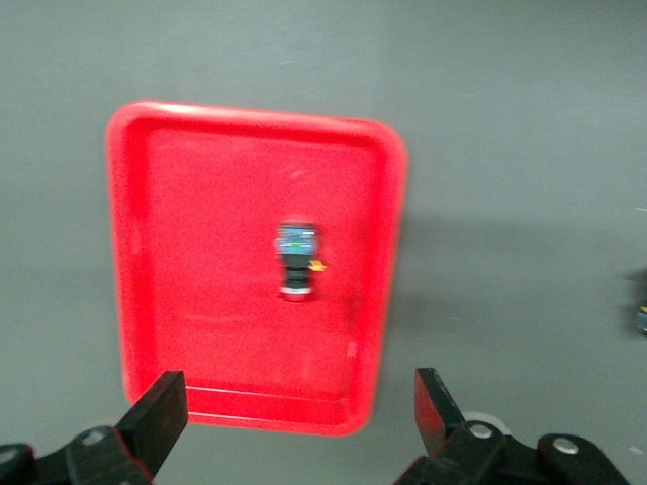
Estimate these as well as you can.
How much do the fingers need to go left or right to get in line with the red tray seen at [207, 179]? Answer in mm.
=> Left by 105 millimetres.
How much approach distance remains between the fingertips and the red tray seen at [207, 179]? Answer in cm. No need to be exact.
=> Approx. 23 centimetres.
